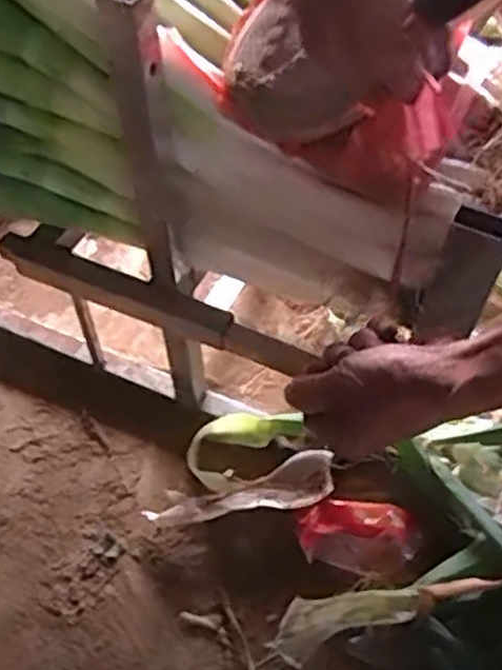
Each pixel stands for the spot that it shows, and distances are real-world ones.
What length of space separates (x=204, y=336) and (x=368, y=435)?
0.21 m

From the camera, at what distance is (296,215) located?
561 mm

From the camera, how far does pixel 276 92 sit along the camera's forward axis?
0.50m

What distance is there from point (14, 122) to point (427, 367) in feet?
1.26

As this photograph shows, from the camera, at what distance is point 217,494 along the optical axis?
2.303 feet

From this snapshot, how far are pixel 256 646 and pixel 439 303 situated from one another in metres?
0.34

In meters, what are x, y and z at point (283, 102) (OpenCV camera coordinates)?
(0.024, -0.146, 0.503)

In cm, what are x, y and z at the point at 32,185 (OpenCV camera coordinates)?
(-17.6, -11.7, 65.1)

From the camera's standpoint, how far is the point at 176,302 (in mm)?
619

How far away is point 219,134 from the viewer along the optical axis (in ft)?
1.77

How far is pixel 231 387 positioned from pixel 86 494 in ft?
0.61

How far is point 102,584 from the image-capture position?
2.222 ft

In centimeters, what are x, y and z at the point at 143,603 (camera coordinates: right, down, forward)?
(-9.6, 24.6, 66.4)

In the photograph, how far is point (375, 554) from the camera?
0.66 m

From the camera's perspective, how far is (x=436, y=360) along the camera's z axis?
1.346ft

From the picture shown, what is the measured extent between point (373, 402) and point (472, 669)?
0.995 feet

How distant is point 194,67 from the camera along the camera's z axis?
51.8cm
